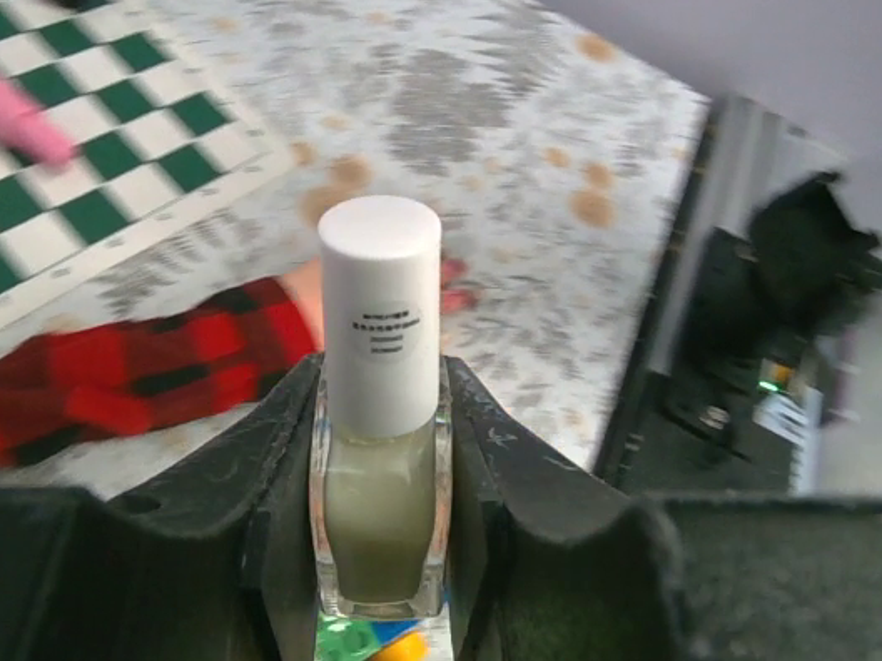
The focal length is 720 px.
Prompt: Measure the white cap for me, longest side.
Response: 3 cm.

